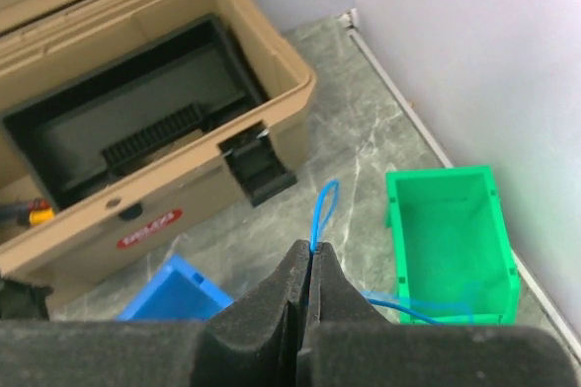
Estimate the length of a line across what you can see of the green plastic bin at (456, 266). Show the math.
Real size ≈ 11.9 cm
Edge pixels: (394, 251), (508, 243)
Size in the image = sqrt((508 - 394)^2 + (251 - 243)^2) = 114 px
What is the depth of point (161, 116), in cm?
54.7
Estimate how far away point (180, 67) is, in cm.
55.5
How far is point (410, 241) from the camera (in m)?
0.529
